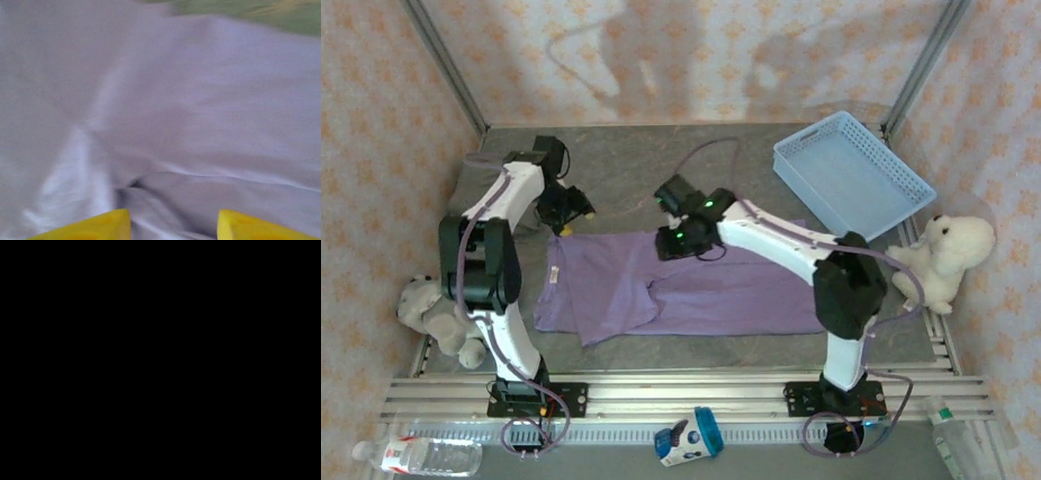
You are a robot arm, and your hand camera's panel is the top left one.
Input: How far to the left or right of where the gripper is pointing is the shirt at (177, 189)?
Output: right 3mm
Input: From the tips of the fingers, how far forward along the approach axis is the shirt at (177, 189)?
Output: approximately 88mm
